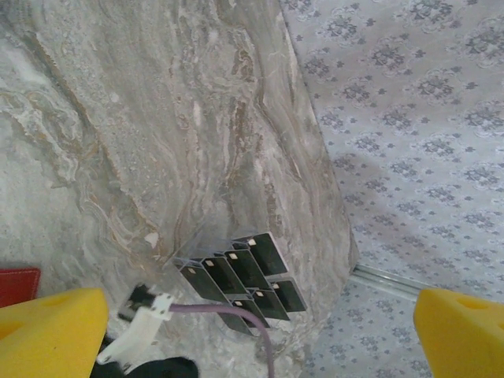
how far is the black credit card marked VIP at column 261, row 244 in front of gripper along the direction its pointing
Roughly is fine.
approximately 27 cm

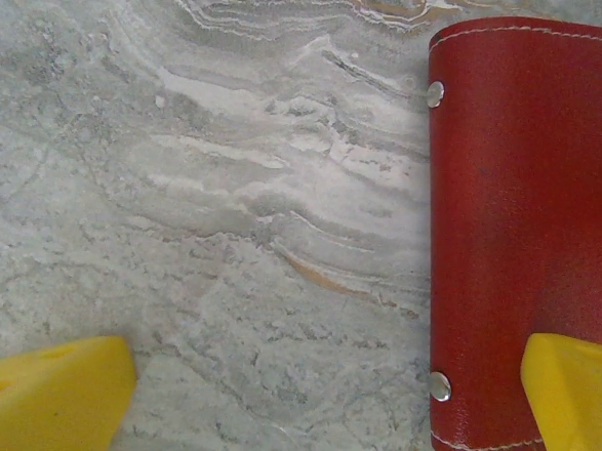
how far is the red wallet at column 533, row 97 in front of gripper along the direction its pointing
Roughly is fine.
approximately 3 cm

